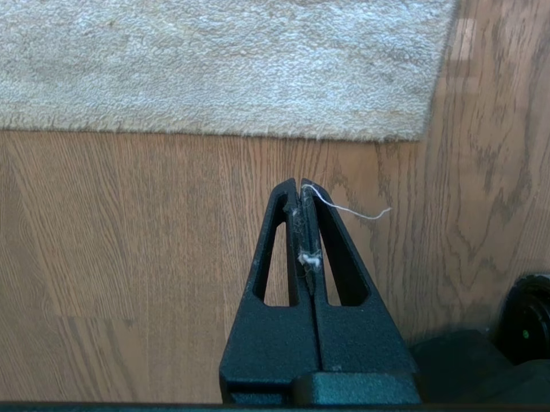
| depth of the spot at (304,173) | 44.7 centimetres. |
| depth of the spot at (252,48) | 38.2 centimetres. |
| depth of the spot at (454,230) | 47.3 centimetres. |
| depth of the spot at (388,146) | 43.3 centimetres. |
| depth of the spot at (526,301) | 45.5 centimetres. |
